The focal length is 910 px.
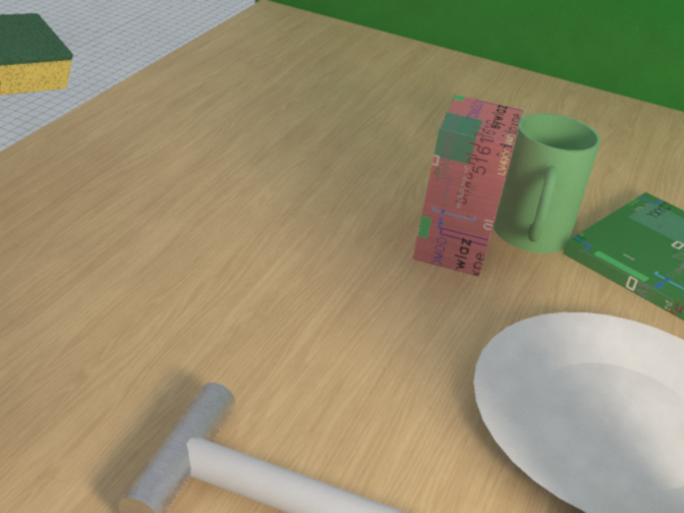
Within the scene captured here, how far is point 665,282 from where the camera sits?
0.808 meters

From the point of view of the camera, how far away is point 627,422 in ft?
2.200

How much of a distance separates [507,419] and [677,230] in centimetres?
34.5

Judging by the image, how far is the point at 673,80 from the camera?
45.01 inches

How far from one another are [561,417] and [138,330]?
321 mm

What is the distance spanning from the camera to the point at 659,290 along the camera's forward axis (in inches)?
31.40

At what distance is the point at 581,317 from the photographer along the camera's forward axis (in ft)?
2.460

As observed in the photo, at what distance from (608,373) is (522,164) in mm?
205

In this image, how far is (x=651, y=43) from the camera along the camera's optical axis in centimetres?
113.1

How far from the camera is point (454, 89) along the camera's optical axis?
113.3 centimetres

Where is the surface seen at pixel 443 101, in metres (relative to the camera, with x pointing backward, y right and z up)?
(-1.100, 0.122, 0.187)

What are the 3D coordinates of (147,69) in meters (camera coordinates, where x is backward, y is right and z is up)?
(-1.075, -0.231, 0.222)

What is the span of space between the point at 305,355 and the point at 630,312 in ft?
0.961

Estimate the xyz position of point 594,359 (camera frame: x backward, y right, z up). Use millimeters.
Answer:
(-724, 199, -81)

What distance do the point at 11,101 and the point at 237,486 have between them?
2184 millimetres

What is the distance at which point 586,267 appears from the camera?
0.840 metres

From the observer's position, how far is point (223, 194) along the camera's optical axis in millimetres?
867
